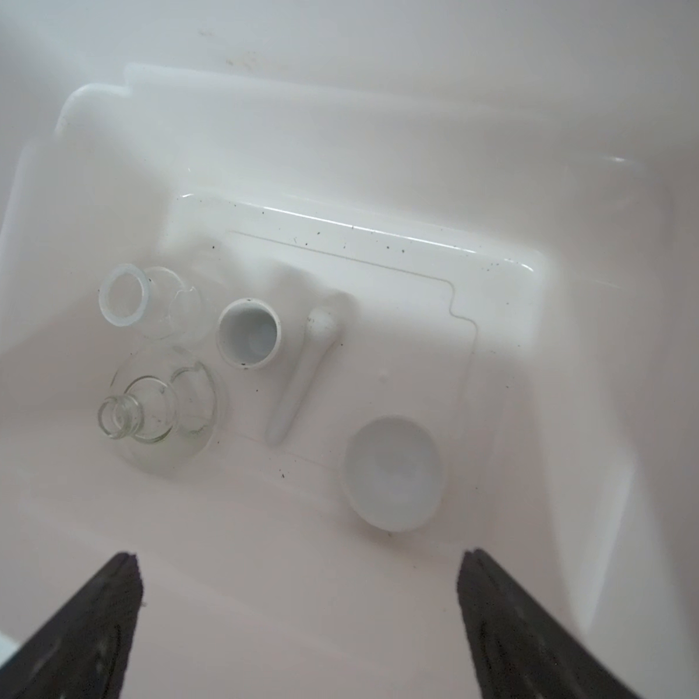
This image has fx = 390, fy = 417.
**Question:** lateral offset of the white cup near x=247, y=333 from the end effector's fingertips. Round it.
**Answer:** The off-center distance of the white cup near x=247, y=333 from the gripper centerline is 3 cm left.

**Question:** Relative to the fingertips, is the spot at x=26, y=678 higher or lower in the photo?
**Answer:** In the photo, the spot at x=26, y=678 appears lower than the fingertips.

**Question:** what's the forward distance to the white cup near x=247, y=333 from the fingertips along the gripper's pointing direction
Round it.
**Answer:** The approach-axis offset between the TCP and the white cup near x=247, y=333 is 17 cm.

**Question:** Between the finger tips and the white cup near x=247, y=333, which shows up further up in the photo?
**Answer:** The white cup near x=247, y=333 is further up in the photo.

